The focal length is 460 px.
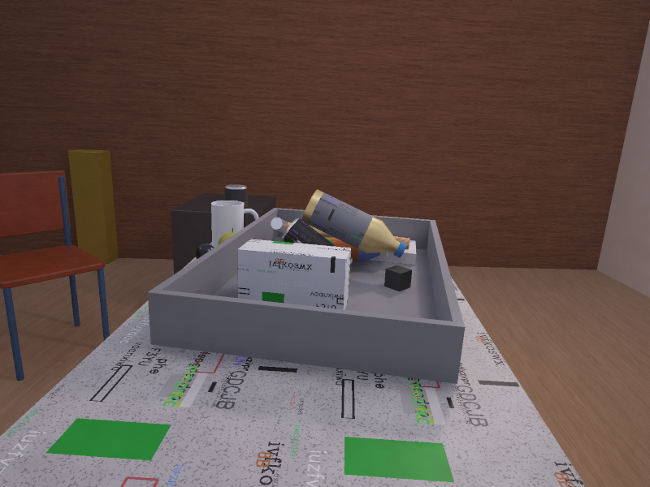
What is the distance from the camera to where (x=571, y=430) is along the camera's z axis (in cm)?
185.0

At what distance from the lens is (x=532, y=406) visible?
0.523 metres

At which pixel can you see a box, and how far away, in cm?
[294,273], 71.8 cm

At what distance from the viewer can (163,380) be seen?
541mm

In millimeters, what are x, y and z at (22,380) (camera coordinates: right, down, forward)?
(-1327, 600, 2022)

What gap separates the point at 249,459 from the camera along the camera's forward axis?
1.389 feet

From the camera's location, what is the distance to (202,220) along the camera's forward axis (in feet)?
8.086

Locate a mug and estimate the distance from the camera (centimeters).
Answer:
[227,217], 102.7 centimeters

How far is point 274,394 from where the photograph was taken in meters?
0.524

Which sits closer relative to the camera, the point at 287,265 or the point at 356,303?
the point at 287,265

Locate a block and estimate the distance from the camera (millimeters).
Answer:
(398, 277), 836 millimeters

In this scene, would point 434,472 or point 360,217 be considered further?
point 360,217

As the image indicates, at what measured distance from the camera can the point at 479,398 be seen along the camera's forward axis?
1.747 ft

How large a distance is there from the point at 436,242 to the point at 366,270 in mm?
153

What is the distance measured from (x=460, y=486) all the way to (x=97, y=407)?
0.370 metres

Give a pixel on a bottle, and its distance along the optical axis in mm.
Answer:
(350, 225), 861 mm

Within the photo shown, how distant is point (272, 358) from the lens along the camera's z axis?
59.3 cm

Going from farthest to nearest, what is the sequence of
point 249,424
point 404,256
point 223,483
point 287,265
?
point 404,256, point 287,265, point 249,424, point 223,483

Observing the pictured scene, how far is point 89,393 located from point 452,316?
428 mm

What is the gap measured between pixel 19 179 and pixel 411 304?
7.128 ft

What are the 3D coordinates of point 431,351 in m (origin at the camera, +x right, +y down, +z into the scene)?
(0.127, 0.130, 0.553)
